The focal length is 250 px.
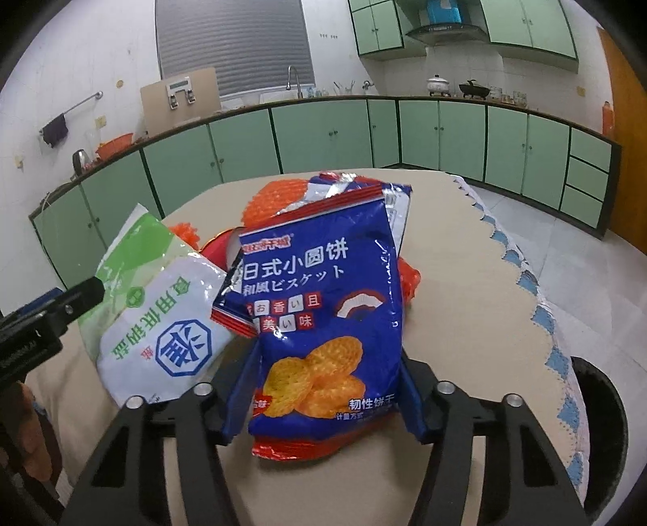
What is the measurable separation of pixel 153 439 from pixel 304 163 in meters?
1.907

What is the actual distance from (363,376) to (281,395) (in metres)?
0.033

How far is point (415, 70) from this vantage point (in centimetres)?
200.6

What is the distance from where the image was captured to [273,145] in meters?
1.534

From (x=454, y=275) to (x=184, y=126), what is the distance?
160.2 cm

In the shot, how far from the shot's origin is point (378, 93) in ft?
7.871

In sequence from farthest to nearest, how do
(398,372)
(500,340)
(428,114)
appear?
(428,114) > (500,340) > (398,372)

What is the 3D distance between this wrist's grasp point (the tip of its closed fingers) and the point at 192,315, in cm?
8.6

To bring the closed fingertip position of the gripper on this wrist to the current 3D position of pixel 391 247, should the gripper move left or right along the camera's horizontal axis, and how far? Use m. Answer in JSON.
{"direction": "right", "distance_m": 0.028}

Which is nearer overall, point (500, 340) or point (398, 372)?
point (398, 372)

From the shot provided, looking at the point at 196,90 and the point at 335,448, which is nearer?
the point at 335,448

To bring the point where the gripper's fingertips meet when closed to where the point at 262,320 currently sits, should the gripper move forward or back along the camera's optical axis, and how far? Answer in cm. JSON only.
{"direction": "back", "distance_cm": 2.0}

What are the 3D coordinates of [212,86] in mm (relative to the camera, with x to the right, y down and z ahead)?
(-794, -1328, 1236)

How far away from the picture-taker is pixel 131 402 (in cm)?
5.6

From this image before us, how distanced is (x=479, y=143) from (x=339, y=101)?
1.211 meters

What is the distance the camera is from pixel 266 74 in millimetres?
1634

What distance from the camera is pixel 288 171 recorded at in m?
1.691

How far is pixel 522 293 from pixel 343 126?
2.034 m

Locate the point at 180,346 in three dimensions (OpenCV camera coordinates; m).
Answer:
(-0.087, 0.042, 0.127)

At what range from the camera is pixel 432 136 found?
1905 millimetres

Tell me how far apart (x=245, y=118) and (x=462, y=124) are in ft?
5.697

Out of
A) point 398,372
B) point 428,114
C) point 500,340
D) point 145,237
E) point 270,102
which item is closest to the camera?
point 398,372

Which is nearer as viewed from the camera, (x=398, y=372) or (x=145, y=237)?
(x=398, y=372)

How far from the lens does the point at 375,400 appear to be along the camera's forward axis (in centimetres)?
8.7

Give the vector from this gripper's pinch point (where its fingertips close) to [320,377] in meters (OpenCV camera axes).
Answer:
(-0.003, 0.003, -0.037)

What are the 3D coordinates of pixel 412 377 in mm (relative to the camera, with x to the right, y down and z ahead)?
(32, 37, 81)

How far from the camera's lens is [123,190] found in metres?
1.038
